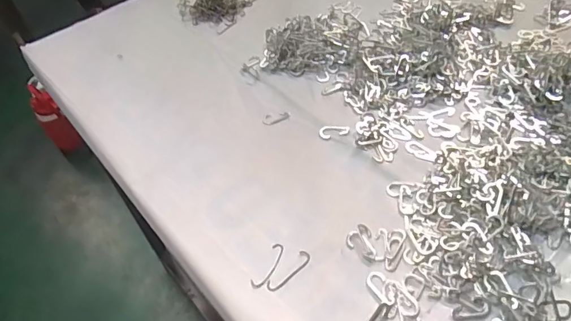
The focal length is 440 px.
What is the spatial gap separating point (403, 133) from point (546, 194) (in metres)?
0.17

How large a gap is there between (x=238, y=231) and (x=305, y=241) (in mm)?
74

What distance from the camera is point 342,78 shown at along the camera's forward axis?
0.62m

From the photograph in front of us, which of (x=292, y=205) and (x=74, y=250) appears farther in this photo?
(x=74, y=250)

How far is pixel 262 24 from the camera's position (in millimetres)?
737

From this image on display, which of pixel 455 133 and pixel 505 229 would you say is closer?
pixel 505 229

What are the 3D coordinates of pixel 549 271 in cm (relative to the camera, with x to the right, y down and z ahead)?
(25.0, 10.5, 41.5)

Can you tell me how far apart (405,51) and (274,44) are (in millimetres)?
188

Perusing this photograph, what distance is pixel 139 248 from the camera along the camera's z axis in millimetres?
1453

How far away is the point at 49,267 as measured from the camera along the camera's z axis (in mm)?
1559

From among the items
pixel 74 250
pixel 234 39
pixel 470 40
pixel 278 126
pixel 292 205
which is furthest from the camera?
pixel 74 250

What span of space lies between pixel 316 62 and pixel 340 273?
32.8 cm

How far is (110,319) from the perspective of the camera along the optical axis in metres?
1.34

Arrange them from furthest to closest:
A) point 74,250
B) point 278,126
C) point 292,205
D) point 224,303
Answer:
point 74,250, point 278,126, point 292,205, point 224,303

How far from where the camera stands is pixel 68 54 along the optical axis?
705 millimetres

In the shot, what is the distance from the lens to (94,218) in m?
1.63

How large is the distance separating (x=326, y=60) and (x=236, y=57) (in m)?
0.14

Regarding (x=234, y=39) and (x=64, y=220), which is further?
(x=64, y=220)

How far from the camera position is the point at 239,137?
0.59 meters

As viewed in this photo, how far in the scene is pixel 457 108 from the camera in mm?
571

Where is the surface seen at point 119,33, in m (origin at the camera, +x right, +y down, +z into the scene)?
(-0.279, -0.214, 0.740)

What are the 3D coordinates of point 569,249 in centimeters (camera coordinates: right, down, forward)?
(28.1, 8.8, 43.5)

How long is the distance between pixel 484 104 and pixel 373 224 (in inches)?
9.44
